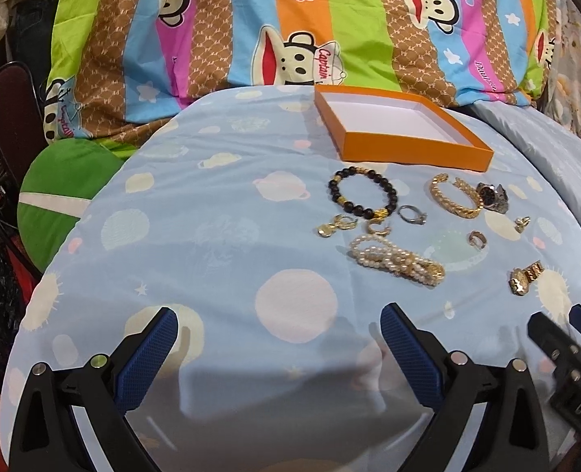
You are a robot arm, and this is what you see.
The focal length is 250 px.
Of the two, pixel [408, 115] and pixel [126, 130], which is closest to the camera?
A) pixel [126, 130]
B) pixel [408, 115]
B
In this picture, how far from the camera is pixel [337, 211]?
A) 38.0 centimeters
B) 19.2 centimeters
B
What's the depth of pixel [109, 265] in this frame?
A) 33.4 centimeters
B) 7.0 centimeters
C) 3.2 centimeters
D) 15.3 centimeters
D
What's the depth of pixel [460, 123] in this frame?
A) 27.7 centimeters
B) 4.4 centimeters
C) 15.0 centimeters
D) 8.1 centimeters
A
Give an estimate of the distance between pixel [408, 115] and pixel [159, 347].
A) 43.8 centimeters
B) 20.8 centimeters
A
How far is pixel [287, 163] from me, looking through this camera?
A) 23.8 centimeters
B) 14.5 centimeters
A
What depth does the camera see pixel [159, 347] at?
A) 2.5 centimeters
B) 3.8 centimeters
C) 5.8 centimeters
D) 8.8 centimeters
D
